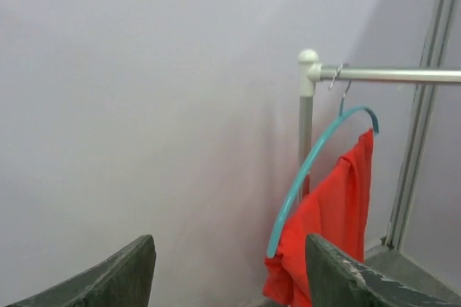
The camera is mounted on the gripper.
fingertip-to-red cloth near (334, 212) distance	412 millimeters
